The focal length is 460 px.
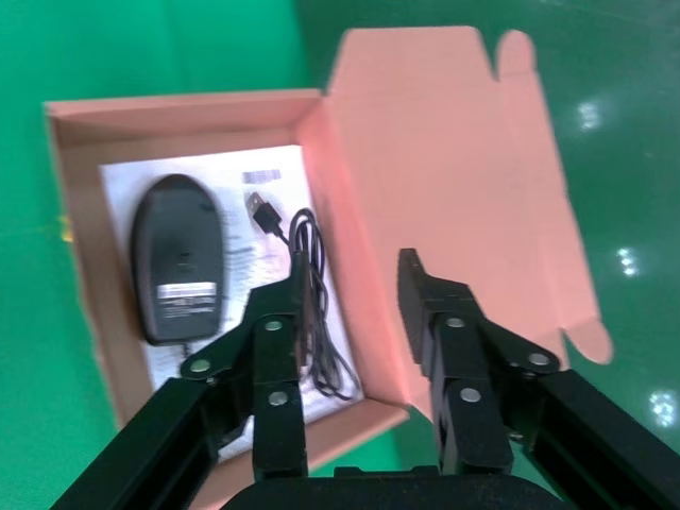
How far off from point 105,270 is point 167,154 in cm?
9.5

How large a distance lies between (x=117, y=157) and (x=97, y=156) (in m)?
0.013

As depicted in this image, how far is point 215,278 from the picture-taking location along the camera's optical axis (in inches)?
12.30

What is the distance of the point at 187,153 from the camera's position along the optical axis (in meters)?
0.342

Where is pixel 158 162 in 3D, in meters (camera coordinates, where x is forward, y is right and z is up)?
(0.331, -0.131, 0.067)

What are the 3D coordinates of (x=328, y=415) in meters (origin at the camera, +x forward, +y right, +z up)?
(0.352, -0.009, -0.123)

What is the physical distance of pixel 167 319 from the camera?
0.973 feet

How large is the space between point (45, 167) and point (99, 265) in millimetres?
74

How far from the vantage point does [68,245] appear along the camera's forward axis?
0.977 feet

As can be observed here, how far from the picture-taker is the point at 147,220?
29.8 centimetres

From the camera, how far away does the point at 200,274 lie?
0.308m

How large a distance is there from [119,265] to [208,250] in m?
0.060

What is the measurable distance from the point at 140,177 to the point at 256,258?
0.101 metres

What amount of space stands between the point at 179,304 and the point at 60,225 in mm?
94

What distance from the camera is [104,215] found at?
0.307m

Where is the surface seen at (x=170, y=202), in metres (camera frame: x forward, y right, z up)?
(0.306, -0.113, 0.035)

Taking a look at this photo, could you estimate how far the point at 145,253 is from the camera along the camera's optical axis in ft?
0.967

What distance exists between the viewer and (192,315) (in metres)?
0.304
